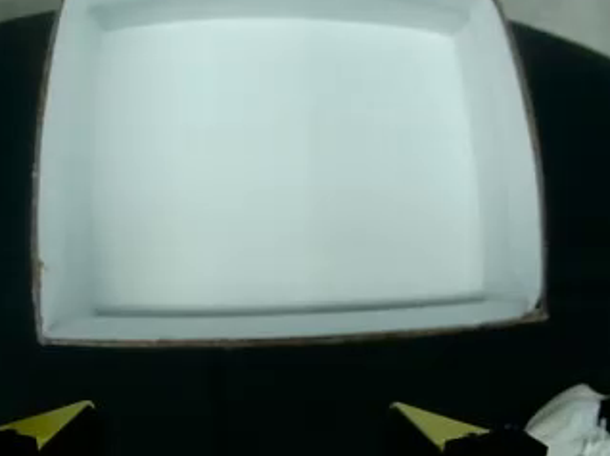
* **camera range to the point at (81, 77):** 29.4 cm
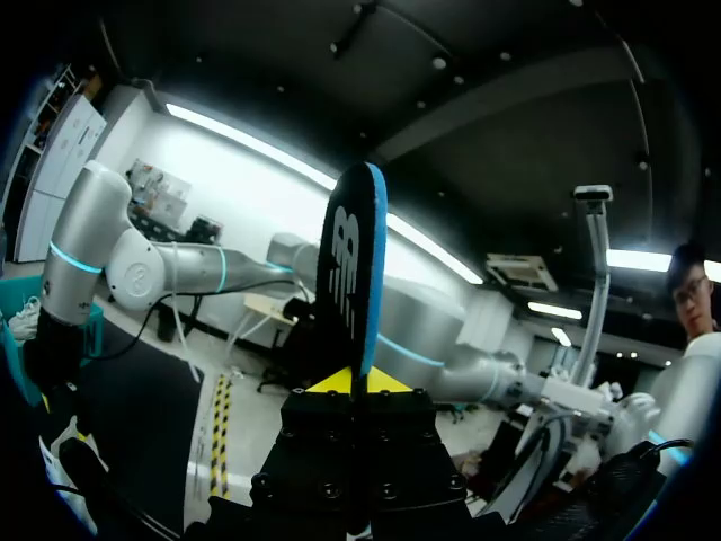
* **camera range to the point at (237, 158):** 251.2 cm
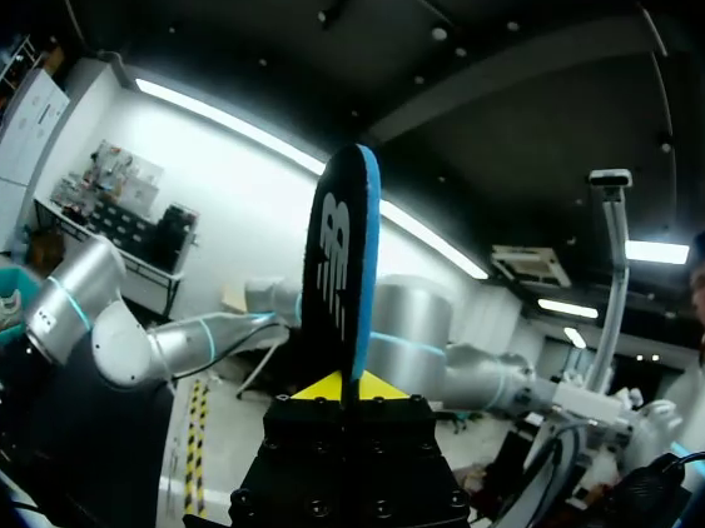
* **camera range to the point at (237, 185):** 273.0 cm
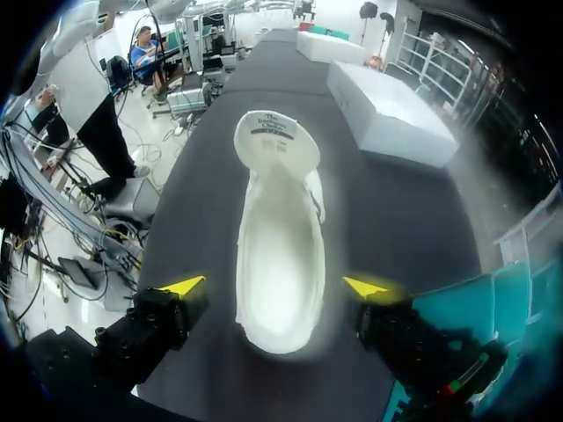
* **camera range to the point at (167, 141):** 147.0 cm
